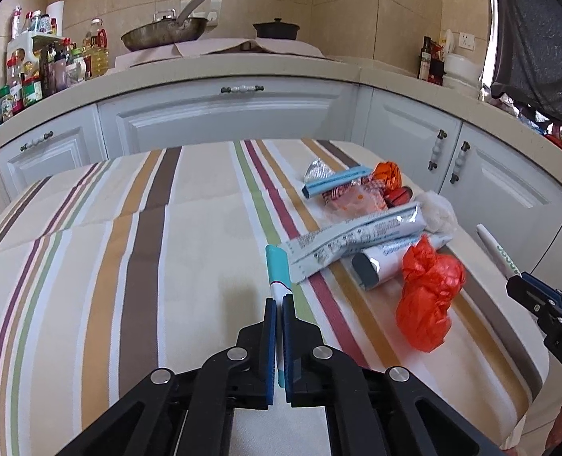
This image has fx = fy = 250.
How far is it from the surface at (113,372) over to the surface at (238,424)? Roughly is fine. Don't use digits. Eighty-six millimetres.
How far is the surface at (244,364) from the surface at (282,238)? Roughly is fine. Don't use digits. One hundred fifty-two millimetres.
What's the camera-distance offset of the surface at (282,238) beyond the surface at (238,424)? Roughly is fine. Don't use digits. One hundred twenty-three millimetres.
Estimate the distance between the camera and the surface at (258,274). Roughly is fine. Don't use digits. One hundred eighty-six millimetres.
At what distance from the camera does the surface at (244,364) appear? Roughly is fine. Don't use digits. Seventy-three millimetres.
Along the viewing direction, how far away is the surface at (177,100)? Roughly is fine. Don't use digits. Five hundred thirty-four millimetres.
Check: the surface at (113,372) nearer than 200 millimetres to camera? Yes.
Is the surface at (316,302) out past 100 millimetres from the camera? Yes.
